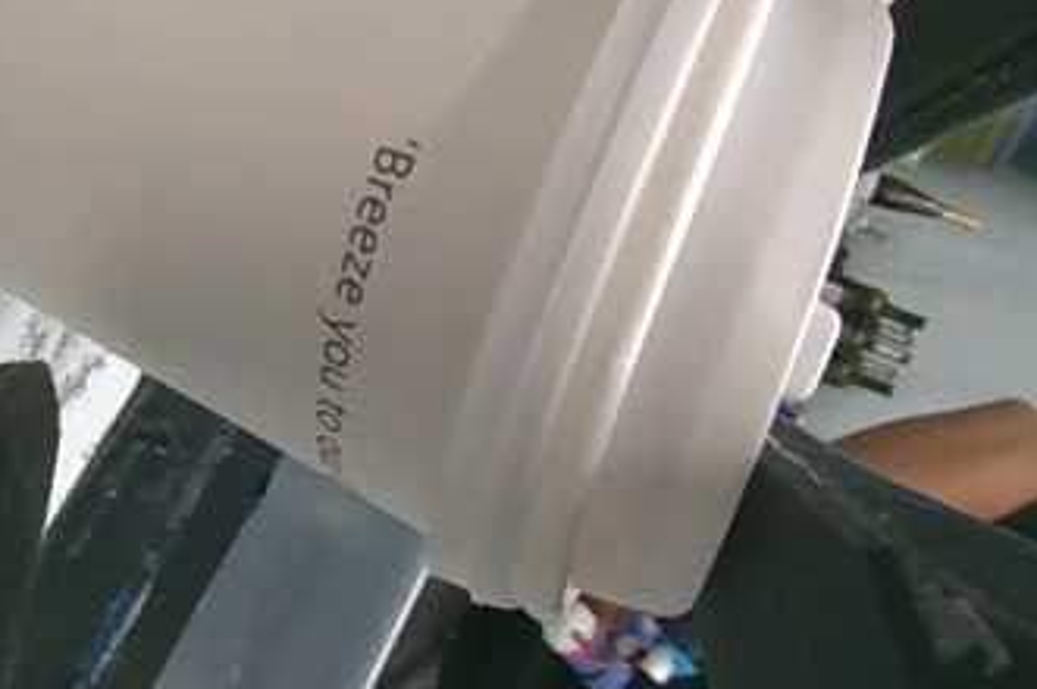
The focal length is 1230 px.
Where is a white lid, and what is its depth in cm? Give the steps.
Location: (653, 324)
Opposite edges: (534, 213), (815, 320)
Size in pixels = √((815 - 534)² + (320 - 213)²) = 301 px
Actual size ≈ 2.7 cm
Distance from the camera = focal length · actual size / size in pixels = 1230 · 2.7 / 301 = 11.0 cm
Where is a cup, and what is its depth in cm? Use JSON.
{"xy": [361, 142], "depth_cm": 12.1}
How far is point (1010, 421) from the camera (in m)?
1.07
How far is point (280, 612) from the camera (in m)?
0.51
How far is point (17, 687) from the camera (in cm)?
30.4
